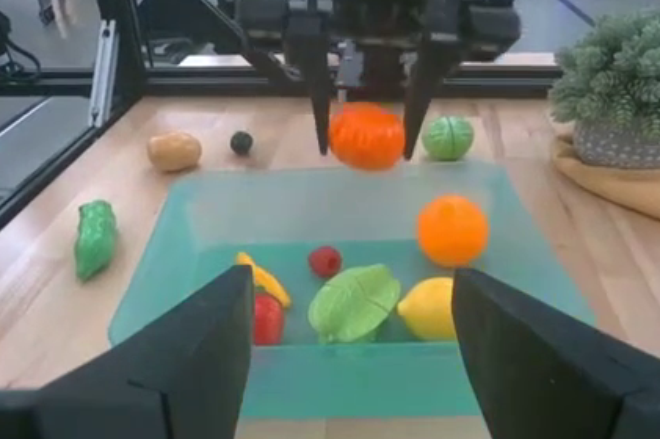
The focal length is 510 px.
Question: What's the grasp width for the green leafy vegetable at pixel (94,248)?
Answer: 1.2 inches

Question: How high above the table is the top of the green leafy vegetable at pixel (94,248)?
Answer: 1.1 inches

